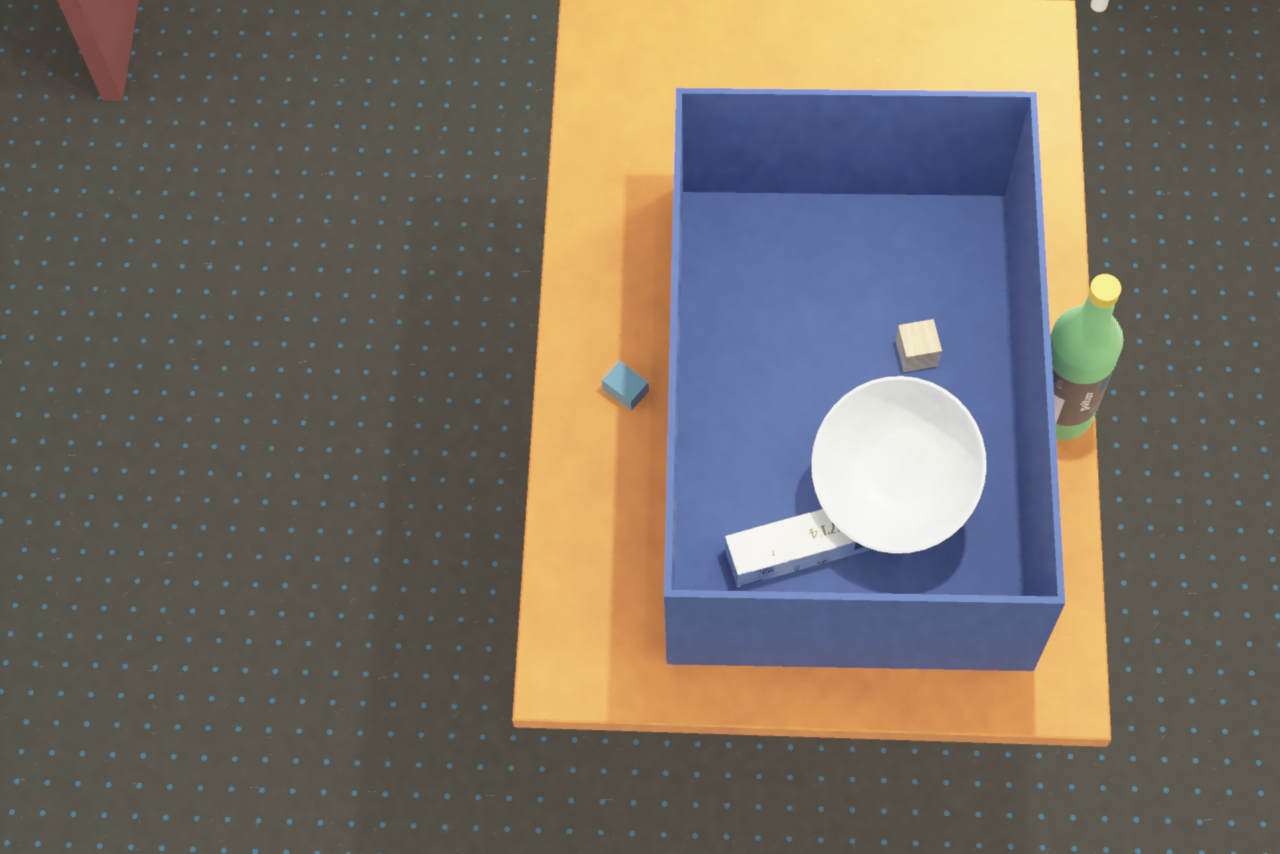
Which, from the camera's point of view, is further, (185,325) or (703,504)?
(185,325)

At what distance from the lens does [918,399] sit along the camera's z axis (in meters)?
2.388

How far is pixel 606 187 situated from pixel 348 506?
100.1 cm

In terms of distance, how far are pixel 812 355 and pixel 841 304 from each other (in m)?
0.075

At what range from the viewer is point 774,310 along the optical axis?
256.4 cm

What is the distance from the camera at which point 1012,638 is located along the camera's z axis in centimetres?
228.2

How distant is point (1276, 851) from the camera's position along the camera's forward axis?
3.196m

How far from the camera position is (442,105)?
375.0 cm

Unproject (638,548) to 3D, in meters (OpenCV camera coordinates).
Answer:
(-0.002, 0.136, 2.449)

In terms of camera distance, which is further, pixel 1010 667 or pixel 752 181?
pixel 752 181

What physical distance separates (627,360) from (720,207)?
23.0cm

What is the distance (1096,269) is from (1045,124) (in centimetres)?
97.1

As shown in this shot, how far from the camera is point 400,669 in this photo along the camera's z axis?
3339mm

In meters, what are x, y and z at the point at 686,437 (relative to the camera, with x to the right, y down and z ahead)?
(0.053, 0.012, 2.500)

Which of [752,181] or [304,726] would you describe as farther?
[304,726]

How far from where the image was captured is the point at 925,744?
3.273 meters

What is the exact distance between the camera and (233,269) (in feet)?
11.904
